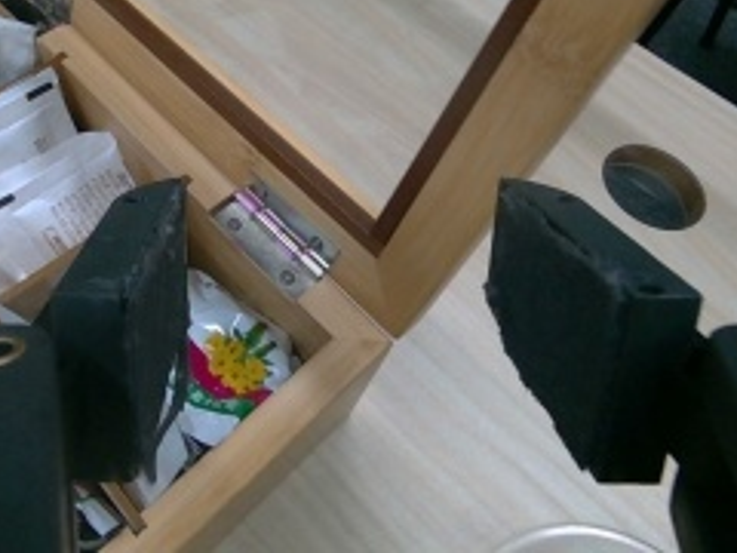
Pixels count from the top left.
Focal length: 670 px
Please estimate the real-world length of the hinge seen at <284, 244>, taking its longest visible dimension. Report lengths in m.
0.037 meters
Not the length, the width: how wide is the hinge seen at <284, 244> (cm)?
1.8 centimeters
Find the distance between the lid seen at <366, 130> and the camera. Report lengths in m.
0.186 meters
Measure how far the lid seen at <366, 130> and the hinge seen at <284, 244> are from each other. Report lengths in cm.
4.3 centimeters
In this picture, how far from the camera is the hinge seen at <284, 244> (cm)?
20.0 centimeters
